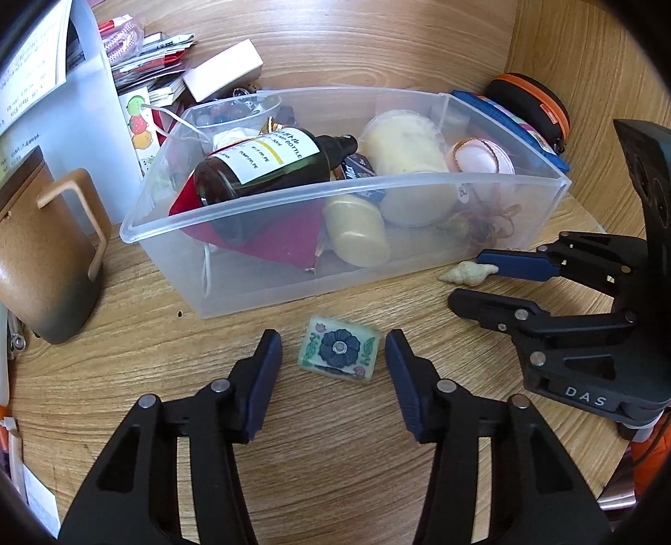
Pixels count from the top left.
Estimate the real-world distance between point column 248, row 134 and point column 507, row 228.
7.3 inches
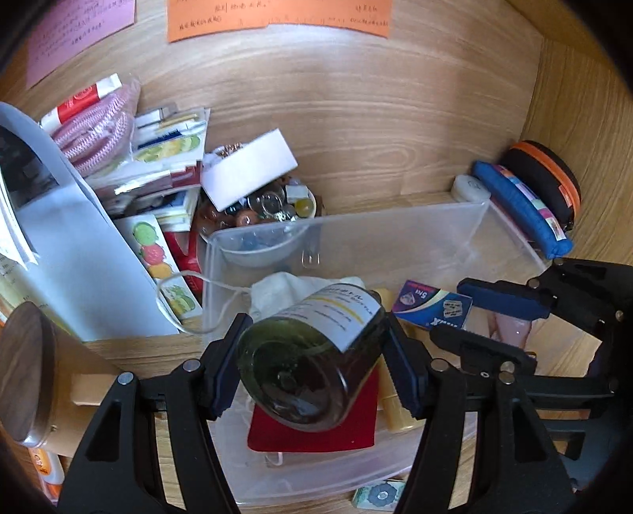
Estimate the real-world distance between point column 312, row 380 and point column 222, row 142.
8.7 inches
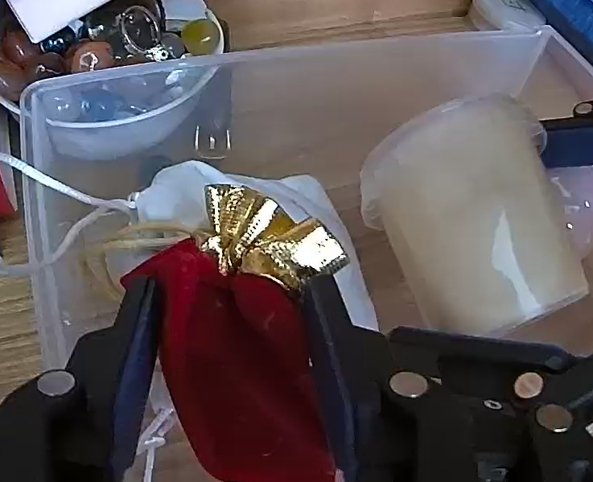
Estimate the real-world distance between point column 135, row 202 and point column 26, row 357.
3.1 inches
